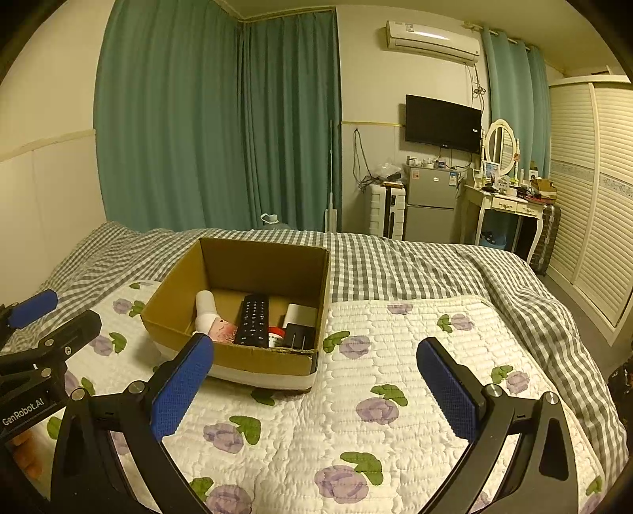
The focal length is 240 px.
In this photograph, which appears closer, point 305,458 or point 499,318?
point 305,458

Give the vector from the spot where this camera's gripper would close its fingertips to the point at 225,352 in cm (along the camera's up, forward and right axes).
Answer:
(-5.3, 10.2, -9.5)

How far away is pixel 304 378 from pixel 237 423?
97 mm

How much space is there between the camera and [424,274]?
0.474 m

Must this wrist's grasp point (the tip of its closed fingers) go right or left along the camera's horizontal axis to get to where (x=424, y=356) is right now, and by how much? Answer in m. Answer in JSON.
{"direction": "right", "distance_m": 0.046}

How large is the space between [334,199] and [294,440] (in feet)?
7.189

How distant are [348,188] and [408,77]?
1.228m

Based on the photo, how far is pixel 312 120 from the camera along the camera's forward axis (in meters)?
1.959

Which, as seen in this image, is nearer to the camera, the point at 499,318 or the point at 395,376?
the point at 395,376

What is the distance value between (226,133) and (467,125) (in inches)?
82.75

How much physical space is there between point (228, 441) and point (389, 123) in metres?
2.269

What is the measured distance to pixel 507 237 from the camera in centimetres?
185.3

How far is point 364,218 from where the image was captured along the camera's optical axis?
2.016 m

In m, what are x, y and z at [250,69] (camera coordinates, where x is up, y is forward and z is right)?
(1.897, 1.727, -0.634)

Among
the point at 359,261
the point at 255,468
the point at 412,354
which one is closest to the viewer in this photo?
the point at 255,468

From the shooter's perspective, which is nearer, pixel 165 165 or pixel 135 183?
pixel 135 183

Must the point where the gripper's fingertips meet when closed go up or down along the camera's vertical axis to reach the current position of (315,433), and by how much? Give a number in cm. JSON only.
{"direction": "down", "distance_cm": 14.5}

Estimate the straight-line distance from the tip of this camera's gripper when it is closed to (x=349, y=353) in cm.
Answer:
22.3

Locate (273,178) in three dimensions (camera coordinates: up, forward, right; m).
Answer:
(0.847, 2.231, -0.412)

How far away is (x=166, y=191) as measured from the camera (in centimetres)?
121.4

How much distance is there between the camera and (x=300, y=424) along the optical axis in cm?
23.2

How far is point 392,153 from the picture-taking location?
1.906 meters

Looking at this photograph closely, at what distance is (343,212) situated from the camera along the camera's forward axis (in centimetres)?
225.6

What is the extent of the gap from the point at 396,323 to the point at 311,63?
235.9 cm

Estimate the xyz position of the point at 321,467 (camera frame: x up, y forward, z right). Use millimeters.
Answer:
(-191, 173, 5)

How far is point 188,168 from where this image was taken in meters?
1.348

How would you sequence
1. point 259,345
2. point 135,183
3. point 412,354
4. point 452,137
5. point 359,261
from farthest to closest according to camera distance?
point 452,137
point 135,183
point 359,261
point 412,354
point 259,345
